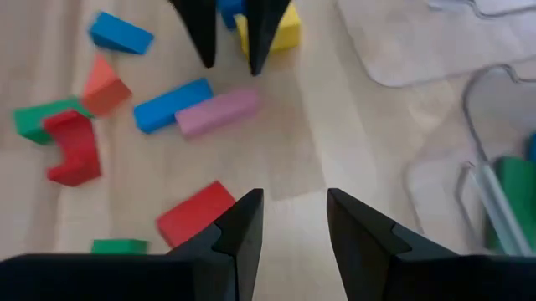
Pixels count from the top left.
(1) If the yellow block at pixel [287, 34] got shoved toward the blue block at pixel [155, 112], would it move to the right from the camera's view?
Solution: no
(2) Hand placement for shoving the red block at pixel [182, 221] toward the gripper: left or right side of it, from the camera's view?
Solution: left
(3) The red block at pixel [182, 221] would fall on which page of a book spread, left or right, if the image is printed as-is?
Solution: left
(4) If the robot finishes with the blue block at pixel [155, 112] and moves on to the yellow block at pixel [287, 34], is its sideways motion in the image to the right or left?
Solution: right
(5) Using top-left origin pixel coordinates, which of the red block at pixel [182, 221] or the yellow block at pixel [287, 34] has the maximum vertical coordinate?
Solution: the red block
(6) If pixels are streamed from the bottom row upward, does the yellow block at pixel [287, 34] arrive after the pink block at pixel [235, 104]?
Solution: yes
